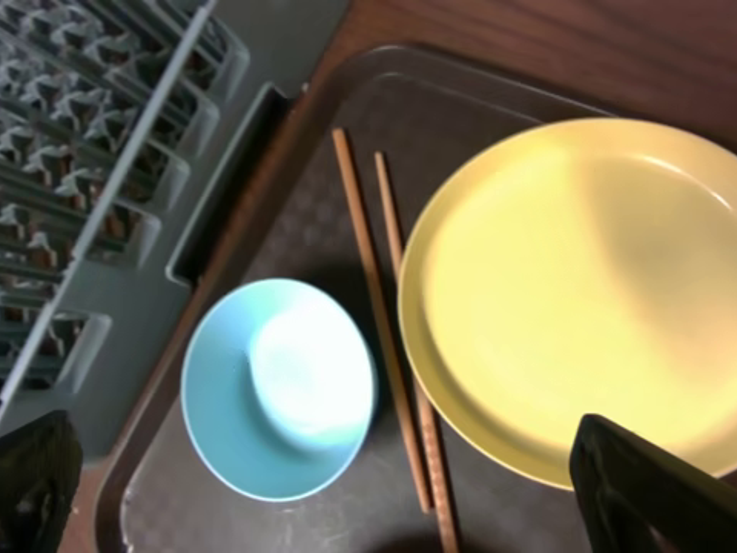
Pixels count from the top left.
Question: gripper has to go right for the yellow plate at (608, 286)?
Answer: Yep

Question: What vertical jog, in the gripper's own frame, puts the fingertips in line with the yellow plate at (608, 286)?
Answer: Down: 43 millimetres

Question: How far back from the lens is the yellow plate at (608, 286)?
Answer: 261 millimetres

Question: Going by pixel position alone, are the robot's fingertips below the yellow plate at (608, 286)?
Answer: Yep

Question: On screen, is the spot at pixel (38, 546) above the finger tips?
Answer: Nope

